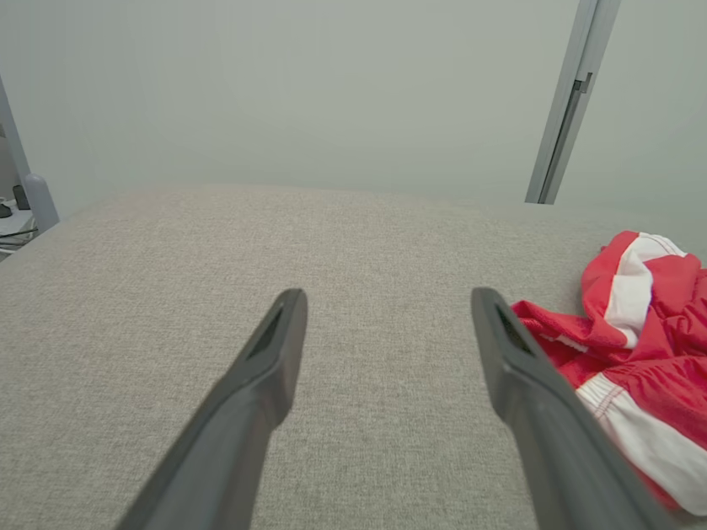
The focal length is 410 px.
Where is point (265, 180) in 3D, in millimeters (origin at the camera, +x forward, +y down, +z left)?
(844, -167, 173)

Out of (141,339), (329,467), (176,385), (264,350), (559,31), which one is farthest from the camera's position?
(559,31)

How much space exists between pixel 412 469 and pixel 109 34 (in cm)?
83.8

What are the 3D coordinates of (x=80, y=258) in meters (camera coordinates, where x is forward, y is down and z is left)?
(0.364, -0.005, 0.227)

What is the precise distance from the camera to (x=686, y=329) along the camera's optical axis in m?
0.223

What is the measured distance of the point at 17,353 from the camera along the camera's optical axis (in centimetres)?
26.6

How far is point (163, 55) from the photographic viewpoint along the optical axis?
73.8 centimetres

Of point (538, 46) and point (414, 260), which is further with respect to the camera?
point (538, 46)

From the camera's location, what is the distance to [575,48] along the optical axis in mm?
681

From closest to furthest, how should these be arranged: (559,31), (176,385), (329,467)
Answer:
(329,467) < (176,385) < (559,31)

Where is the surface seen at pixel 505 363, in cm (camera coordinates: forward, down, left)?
(7.7, 1.9, -2.9)

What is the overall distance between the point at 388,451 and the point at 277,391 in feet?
0.487

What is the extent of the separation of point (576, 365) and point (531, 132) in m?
0.642

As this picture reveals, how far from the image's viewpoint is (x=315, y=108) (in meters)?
0.768

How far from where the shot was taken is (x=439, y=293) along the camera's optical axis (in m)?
0.314

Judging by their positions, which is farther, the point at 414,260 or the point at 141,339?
the point at 414,260

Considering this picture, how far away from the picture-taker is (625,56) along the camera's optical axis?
68.4 cm

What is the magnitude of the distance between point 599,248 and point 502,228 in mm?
98

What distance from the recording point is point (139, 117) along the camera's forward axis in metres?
0.796

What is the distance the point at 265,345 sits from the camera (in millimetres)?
89

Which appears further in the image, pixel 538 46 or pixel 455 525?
pixel 538 46

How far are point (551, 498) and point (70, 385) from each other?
266mm

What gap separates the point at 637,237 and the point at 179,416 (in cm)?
38.6
